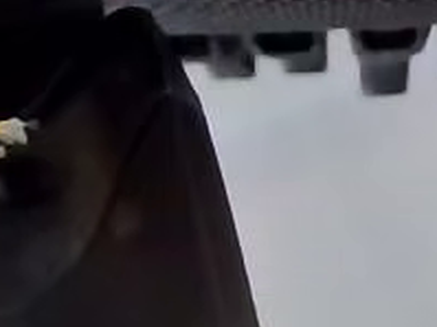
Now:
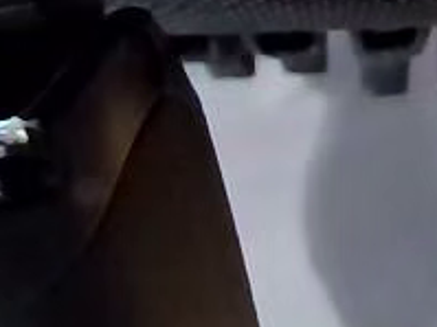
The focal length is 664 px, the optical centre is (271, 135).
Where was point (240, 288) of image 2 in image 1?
on the gripper
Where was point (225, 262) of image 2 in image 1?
on the gripper
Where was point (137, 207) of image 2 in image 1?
on the gripper
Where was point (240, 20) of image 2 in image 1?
on the gripper
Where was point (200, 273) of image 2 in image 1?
on the gripper
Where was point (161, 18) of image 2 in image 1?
on the gripper
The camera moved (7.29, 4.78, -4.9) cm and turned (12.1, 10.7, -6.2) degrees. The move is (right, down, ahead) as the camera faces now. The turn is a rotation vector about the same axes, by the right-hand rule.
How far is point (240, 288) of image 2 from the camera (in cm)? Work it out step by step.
In image 1: it moves with the camera, so can't triangulate
Estimated depth ≈ 8.4 cm
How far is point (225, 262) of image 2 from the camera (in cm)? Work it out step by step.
In image 1: it moves with the camera, so can't triangulate
Estimated depth ≈ 8.0 cm
